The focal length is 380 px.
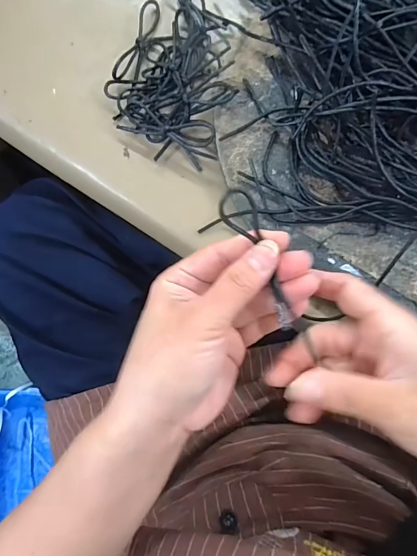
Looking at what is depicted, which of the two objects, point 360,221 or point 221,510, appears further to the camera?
point 221,510

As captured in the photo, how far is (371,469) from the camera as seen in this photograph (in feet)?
1.14

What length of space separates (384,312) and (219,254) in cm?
9.4

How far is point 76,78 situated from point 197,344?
254 mm

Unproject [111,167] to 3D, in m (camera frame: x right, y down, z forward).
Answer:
(-0.081, -0.093, 0.309)

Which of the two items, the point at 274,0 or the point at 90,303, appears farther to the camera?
the point at 90,303

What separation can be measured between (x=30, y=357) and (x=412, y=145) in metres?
0.39

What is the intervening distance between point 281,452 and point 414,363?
0.20 meters

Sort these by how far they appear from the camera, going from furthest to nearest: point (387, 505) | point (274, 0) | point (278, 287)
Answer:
point (387, 505) → point (274, 0) → point (278, 287)

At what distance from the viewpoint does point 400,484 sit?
0.34 m

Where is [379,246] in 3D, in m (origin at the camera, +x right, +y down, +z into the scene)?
(0.124, -0.023, 0.275)

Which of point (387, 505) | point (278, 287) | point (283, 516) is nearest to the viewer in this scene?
point (278, 287)

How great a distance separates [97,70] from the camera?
30.7 centimetres

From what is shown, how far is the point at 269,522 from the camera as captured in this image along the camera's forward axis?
29.8 centimetres

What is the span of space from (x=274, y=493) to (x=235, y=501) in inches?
1.30

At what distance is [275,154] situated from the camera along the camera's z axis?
0.28m

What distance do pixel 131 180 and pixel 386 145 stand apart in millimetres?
193

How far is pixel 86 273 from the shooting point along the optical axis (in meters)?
0.35

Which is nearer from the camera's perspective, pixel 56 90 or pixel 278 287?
pixel 278 287

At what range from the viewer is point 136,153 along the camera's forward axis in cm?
30.3

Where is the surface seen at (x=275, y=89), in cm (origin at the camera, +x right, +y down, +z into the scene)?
(5.0, -14.3, 28.3)

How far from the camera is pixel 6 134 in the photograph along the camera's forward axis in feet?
1.08

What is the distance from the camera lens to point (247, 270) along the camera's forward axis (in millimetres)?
195
